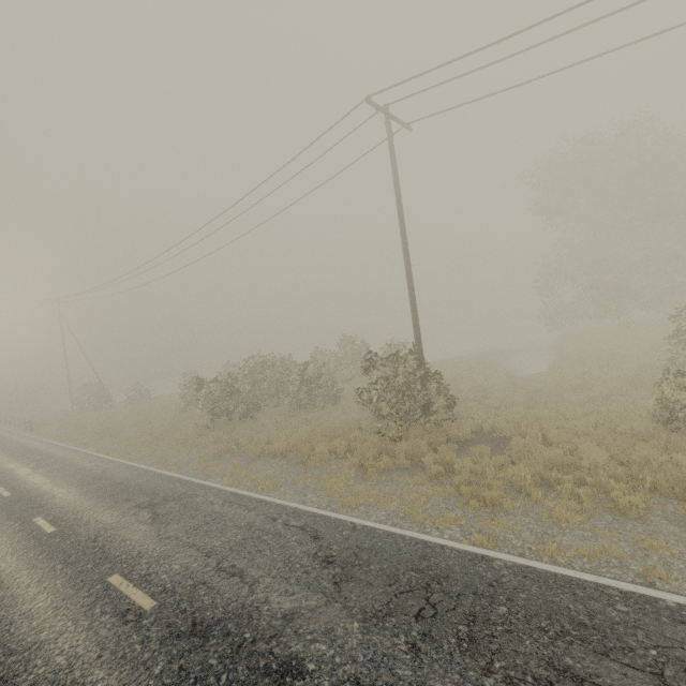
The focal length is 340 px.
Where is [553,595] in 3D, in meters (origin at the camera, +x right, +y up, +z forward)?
(3.08, -3.69, 5.02)

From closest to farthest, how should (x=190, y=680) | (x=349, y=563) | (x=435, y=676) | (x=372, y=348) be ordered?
(x=435, y=676) < (x=190, y=680) < (x=349, y=563) < (x=372, y=348)

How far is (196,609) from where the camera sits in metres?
5.77

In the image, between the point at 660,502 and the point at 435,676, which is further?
the point at 660,502

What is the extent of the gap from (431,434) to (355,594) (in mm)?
7284

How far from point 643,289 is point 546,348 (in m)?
7.62

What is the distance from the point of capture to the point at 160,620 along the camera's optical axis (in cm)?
567

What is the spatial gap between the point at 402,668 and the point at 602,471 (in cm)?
651

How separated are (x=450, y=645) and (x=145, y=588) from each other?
5.57 metres

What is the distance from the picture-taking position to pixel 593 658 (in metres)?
4.05

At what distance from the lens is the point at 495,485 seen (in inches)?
327

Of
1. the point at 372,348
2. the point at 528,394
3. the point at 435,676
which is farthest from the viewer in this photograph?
the point at 372,348

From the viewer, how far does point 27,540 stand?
9.17 m

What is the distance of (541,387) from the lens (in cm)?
1664

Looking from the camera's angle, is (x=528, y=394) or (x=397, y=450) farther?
(x=528, y=394)

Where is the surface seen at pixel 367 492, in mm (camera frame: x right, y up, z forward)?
(637, -3947, 9055)

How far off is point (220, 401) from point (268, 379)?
3310 mm

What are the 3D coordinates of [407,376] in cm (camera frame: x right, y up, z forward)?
(242, -126, 1280)

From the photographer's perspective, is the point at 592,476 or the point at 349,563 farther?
the point at 592,476

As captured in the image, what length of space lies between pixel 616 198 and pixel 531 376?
15457 millimetres

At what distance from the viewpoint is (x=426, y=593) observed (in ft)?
17.7

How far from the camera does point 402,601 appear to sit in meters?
5.28

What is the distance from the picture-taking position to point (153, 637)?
535cm
